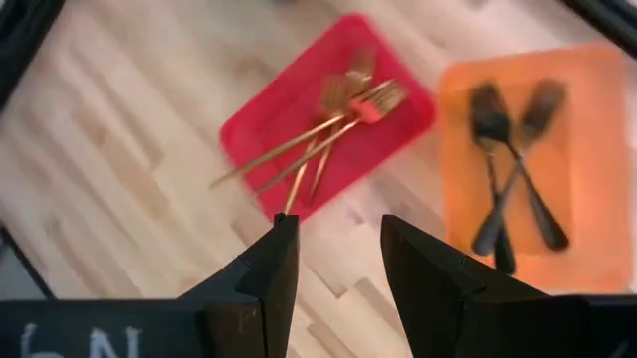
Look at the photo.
**Question:** What's the left/right, up/down, in/out move that gets the jaws onto the gold fork at (388, 94)? (Unit: meters)
**Answer:** right 0.063 metres, up 0.017 metres and forward 0.247 metres

